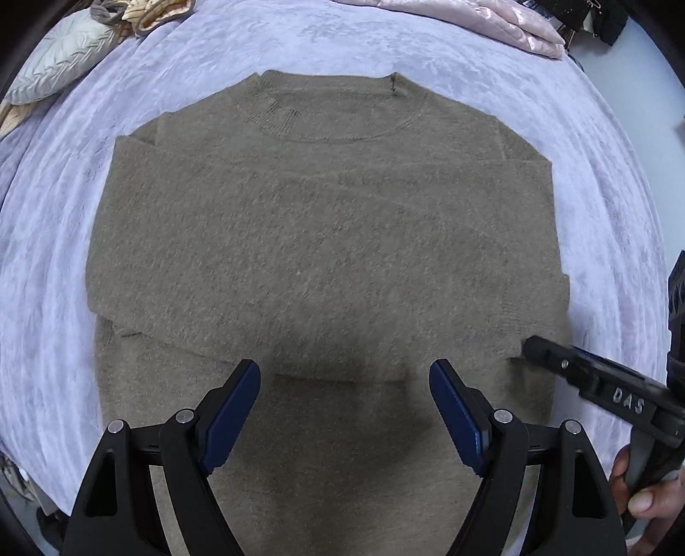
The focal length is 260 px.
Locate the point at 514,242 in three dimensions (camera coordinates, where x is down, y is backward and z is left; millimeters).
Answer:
(-43, -187, -149)

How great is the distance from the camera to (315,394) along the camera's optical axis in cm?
15.9

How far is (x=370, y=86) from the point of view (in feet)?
0.666

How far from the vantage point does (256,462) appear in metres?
0.147

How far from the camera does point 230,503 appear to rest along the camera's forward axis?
137mm

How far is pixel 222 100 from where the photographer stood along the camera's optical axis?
0.612 feet

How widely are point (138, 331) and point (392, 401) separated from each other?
18.8 centimetres

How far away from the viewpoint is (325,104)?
0.194 meters

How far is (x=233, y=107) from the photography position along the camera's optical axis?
0.608ft

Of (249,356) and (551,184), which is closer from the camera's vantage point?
(249,356)

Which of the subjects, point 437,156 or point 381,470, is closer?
point 381,470

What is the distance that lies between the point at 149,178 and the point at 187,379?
170mm

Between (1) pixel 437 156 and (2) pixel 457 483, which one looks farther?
(1) pixel 437 156

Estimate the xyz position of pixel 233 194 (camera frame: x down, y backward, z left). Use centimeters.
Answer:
(-7.2, -17.4, 7.8)

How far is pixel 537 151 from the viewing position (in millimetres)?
215

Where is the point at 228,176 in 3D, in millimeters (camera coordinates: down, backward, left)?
(-89, -176, 85)

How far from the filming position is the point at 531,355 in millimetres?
148

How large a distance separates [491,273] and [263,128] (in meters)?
0.220

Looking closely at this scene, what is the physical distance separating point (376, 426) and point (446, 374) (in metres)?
0.081

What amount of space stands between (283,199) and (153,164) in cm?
13.5

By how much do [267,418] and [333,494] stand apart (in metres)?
0.074
